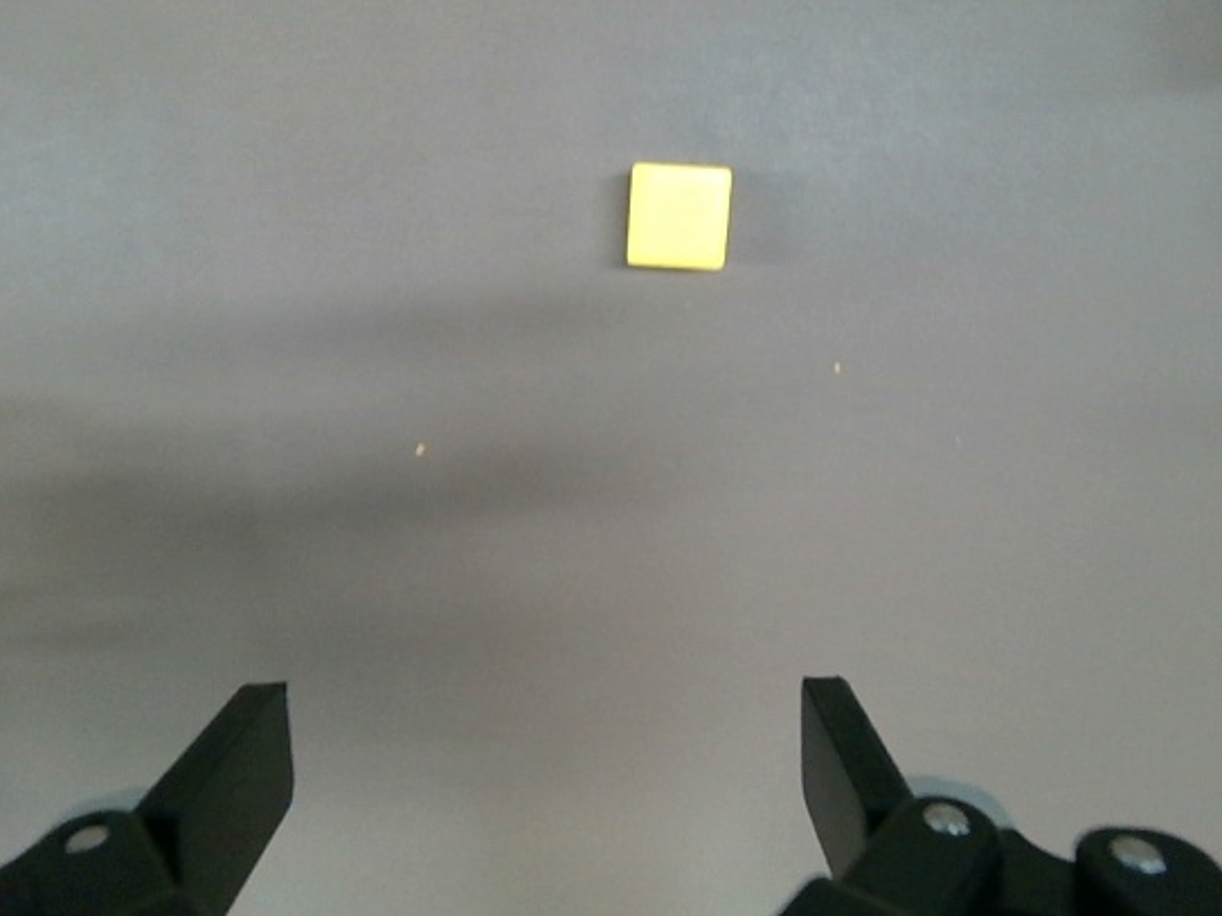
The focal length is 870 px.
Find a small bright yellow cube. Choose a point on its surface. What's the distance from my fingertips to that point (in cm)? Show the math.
Where the fingertips would meet: pixel (546, 696), depth ≈ 16.4 cm
Small bright yellow cube: pixel (676, 201), depth ≈ 43.2 cm
Ahead = object depth - fingertip depth = 43.2 - 16.4 = 26.8 cm
Right of the fingertips ≈ 4.7 cm
Down from the fingertips ≈ -14.8 cm
Distance = sqrt(ahead^2 + right^2 + down^2) = sqrt(26.8^2 + 4.7^2 + (-14.8)^2) = 31.0 cm
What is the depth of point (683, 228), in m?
0.43
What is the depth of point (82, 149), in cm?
49.1
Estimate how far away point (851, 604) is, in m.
0.51
